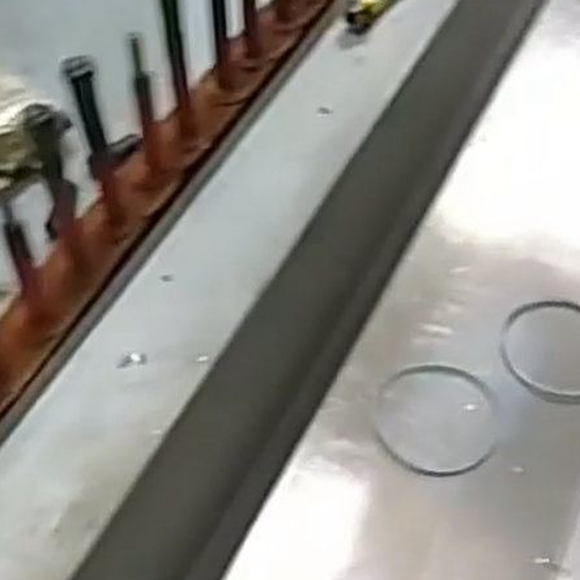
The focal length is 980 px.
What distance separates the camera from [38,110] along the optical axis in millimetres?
590

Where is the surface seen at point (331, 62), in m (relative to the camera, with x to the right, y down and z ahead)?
(0.037, -0.201, 0.853)

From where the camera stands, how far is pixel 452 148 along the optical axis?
1.012 meters

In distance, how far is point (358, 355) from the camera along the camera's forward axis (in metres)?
0.875

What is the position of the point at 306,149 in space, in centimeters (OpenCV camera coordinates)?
(1.4, -11.4, 78.8)

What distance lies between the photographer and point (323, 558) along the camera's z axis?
2.566ft

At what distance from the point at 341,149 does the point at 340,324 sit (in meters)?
0.161

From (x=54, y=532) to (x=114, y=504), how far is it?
0.127 feet

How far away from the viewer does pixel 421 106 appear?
896 mm

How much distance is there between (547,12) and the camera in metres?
1.213

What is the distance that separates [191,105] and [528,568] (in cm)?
44.5

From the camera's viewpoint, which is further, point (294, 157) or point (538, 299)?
point (538, 299)

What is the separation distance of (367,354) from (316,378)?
5.8 centimetres

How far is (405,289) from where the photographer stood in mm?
917

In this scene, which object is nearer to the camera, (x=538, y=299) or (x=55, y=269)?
(x=55, y=269)

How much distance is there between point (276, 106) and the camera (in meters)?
0.814

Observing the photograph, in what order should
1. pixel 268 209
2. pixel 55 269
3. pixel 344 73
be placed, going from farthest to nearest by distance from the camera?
pixel 344 73
pixel 268 209
pixel 55 269

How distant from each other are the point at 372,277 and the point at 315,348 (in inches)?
4.37

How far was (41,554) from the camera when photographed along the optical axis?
1.910 feet

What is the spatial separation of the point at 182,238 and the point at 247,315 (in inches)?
3.50

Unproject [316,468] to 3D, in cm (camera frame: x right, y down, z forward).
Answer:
(2.3, 14.6, 80.8)

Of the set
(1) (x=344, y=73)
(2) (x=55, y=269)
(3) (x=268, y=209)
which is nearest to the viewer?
(2) (x=55, y=269)
